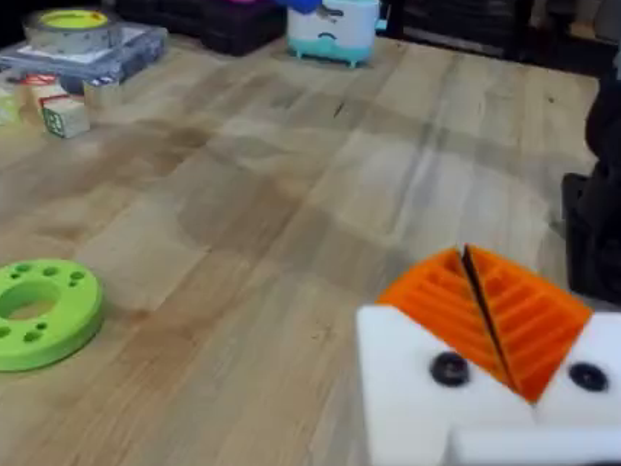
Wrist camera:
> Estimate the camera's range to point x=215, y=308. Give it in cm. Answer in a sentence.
It's roughly 38.3 centimetres from the lens.
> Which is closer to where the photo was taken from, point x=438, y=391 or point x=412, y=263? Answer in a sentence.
The nearer one is point x=438, y=391.
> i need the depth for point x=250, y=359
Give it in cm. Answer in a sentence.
It's 34.7 centimetres away.
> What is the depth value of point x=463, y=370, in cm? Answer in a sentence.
I'd say 10.9 centimetres.
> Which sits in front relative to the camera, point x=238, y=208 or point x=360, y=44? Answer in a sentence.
Point x=238, y=208 sits closer.
